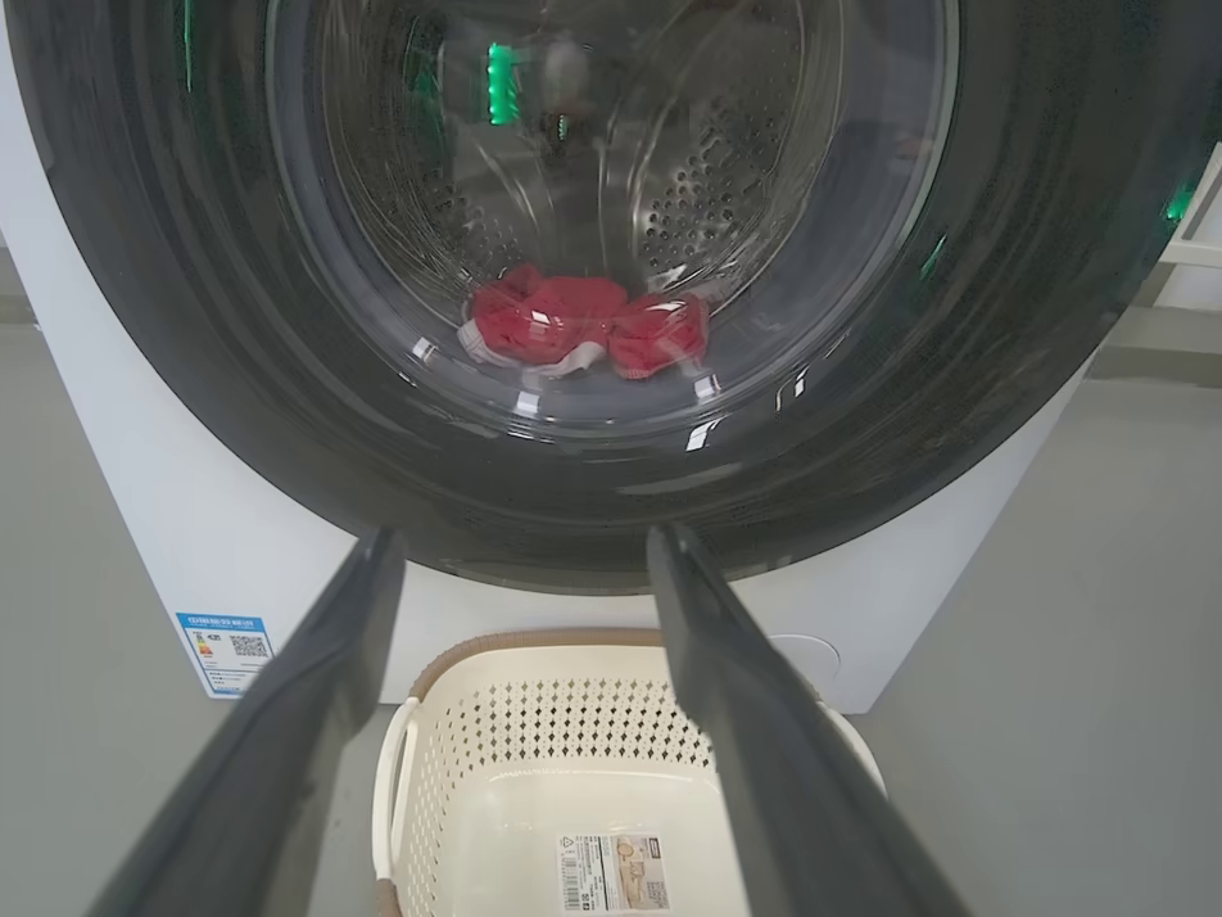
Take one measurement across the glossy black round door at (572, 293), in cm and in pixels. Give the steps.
Physical size ≈ 47.7 cm
Opposite edges: (103, 293), (1137, 293)
Size in pixels = 1137 - 103 = 1034 px
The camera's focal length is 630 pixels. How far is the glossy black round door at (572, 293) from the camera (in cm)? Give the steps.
Depth = focal length × physical size / size in pixels = 630 × 47.7 / 1034 = 29.1 cm
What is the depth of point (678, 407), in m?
0.393
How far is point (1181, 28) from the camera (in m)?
0.212
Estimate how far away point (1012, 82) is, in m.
0.242
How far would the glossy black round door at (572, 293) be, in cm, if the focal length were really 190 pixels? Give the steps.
Depth = focal length × physical size / size in pixels = 190 × 47.7 / 1034 = 8.8 cm
